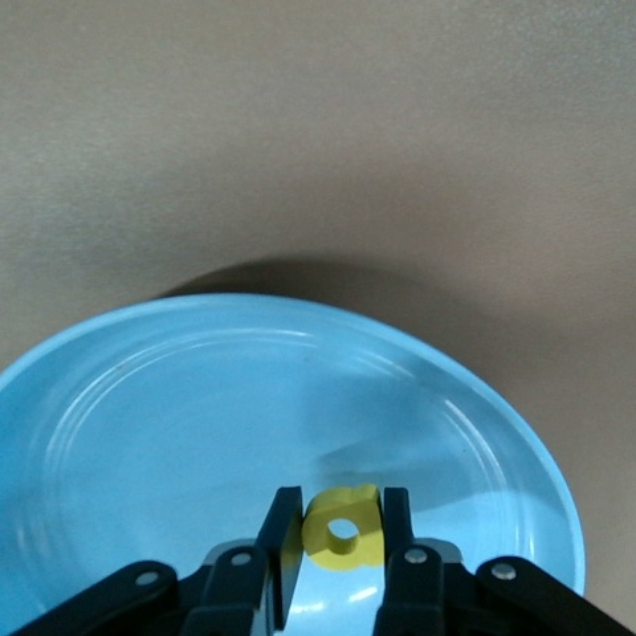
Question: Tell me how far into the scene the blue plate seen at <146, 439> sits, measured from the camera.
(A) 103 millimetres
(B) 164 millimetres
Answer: B

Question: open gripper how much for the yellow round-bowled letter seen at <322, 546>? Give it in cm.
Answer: 2.3 centimetres

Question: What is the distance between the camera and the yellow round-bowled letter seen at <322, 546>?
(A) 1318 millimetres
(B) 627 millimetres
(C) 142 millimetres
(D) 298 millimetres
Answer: C

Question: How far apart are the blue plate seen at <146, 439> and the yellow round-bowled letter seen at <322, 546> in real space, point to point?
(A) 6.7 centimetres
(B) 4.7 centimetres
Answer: A

